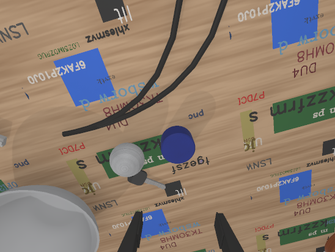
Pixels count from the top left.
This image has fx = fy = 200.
Give me the depth of the cylinder at x=177, y=145. Measure in inches. Digits only.
9.6
From this vantage point, how far off is the ball at x=127, y=159, in inches? Digits only.
9.1
How far into the scene is the bowl at x=37, y=229, counting from the camera, in inches? Digits only.
12.0
